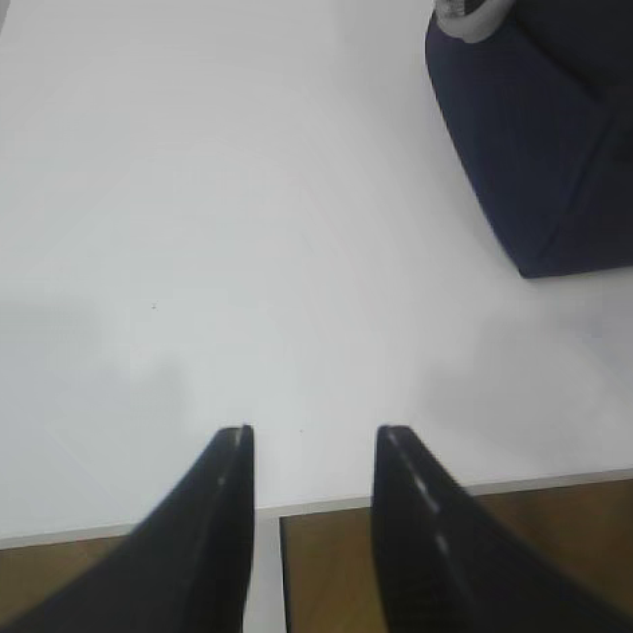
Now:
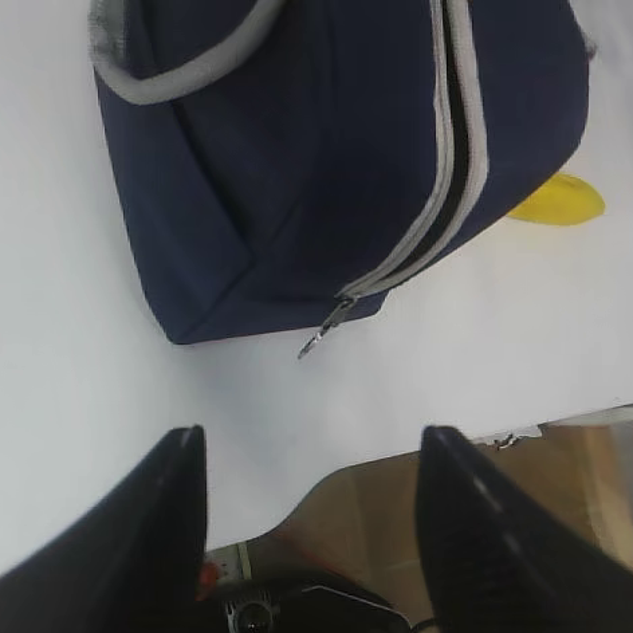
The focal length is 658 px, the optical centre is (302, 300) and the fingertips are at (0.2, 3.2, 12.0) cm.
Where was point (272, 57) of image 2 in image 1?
out of view
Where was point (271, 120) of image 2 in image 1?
out of view
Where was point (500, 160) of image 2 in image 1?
out of view
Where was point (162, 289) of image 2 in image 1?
[511, 214]
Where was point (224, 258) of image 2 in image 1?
[577, 134]
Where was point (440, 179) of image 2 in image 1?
out of view
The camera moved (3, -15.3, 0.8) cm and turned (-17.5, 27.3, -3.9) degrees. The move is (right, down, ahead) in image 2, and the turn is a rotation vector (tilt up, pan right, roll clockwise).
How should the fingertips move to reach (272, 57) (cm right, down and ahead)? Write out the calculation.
Same point in image 1: out of view, so can't triangulate
Depth ≈ 22.0 cm
Right of the camera = (x - centre x) * depth / focal length = (272 - 302) * 22.0 / 658 = -1.0 cm
Down from the camera = (y - centre y) * depth / focal length = (57 - 300) * 22.0 / 658 = -8.1 cm
Offset = (right, down, depth) - fingertips = (-1.0, -8.1, 22.0) - (0.2, 3.2, 12.0) = (-1.2, -11.3, 10.0) cm
Would closing now pinch that exact spot? no
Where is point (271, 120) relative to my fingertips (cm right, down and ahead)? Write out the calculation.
Same point in image 1: out of view, so can't triangulate
Depth ≈ 23.0 cm
Right of the camera = (x - centre x) * depth / focal length = (271 - 302) * 23.0 / 658 = -1.1 cm
Down from the camera = (y - centre y) * depth / focal length = (120 - 300) * 23.0 / 658 = -6.3 cm
Offset = (right, down, depth) - fingertips = (-1.1, -6.3, 23.0) - (0.2, 3.2, 12.0) = (-1.3, -9.5, 11.0) cm
Would closing now pinch that exact spot? no
